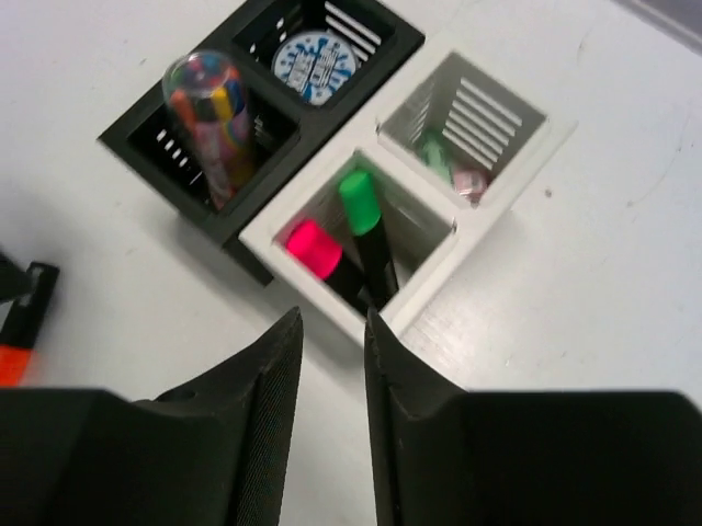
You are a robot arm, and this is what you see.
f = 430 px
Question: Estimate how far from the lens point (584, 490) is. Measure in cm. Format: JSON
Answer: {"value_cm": 3}

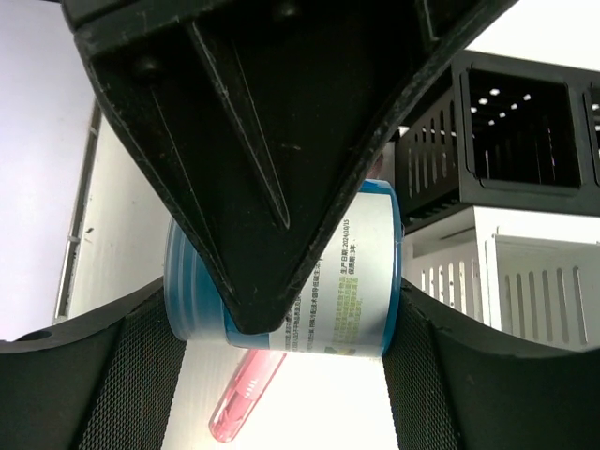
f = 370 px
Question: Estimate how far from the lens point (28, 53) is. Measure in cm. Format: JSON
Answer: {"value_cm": 32}

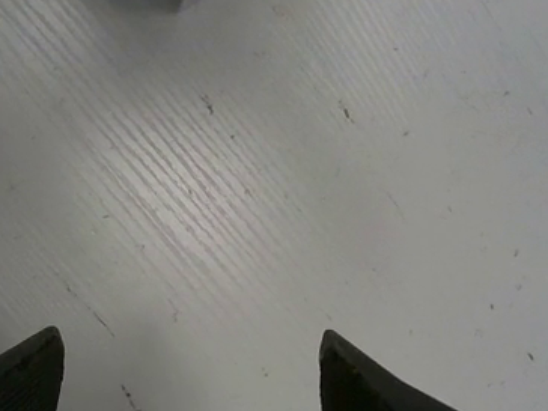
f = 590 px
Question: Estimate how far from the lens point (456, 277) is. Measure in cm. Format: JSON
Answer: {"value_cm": 28}

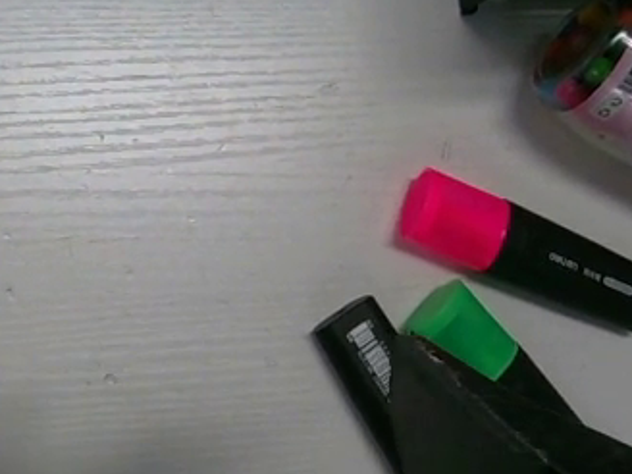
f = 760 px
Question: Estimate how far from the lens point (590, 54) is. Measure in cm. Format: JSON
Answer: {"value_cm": 26}

